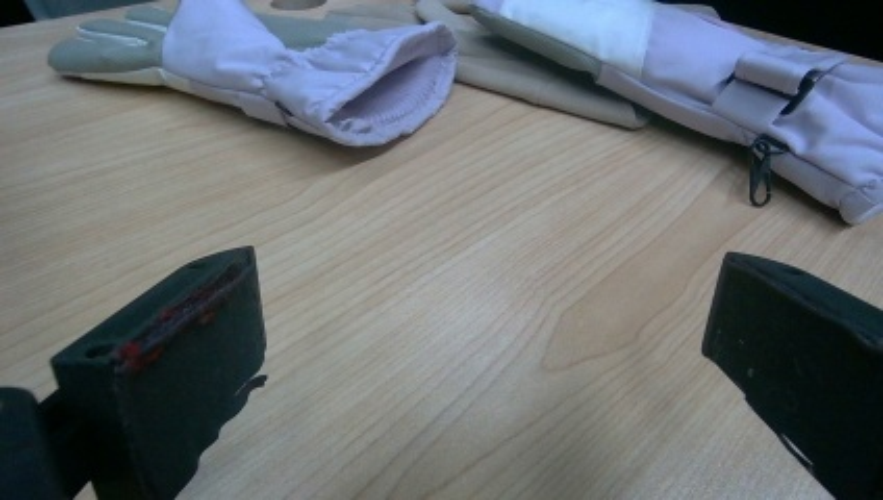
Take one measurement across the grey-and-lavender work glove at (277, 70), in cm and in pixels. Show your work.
Actual size ≈ 24.5 cm
Endpoints: (56, 45), (449, 90)
Apparent size = √((449 - 56)² + (90 - 45)²) = 396 px
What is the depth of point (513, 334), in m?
0.149
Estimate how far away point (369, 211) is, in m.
0.193
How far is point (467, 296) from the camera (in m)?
0.160
